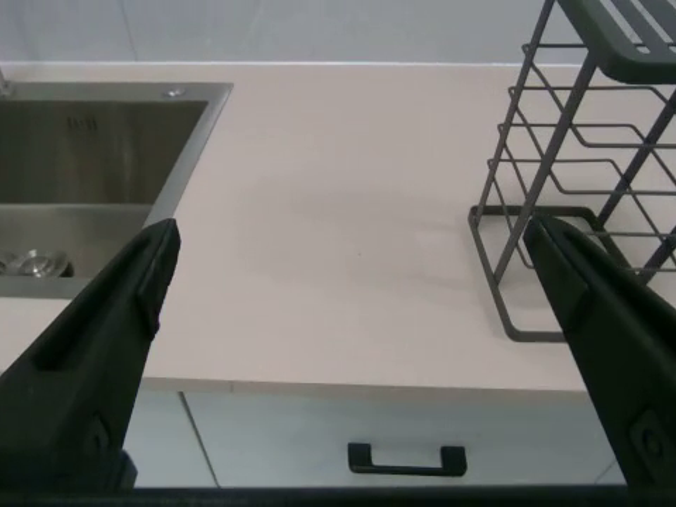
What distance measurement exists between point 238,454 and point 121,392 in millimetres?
322

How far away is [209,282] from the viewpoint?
1.182ft

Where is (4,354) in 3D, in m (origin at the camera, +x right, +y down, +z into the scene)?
(-0.229, 0.069, 0.308)

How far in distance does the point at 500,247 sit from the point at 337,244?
0.456 feet

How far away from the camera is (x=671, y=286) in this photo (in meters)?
0.37

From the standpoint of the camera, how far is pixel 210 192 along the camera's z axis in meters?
0.45

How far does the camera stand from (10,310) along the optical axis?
1.100ft

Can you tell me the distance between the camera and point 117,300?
0.306ft

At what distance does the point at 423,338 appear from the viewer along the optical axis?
326 mm

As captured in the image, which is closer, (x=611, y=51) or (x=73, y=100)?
(x=611, y=51)

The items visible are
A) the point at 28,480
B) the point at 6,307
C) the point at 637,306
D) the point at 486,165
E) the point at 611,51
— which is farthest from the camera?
the point at 486,165

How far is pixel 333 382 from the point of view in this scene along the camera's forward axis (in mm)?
296

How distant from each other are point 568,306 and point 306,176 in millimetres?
390

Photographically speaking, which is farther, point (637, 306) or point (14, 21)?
point (14, 21)

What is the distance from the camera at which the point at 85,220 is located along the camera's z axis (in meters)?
0.65

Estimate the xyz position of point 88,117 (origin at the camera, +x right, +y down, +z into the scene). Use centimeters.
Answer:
(-33.7, -18.3, 61.2)

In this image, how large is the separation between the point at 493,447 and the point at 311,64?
591mm

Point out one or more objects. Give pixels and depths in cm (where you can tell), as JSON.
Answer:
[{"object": "black handle", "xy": [452, 461], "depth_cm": 38.1}, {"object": "rack", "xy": [620, 168]}]
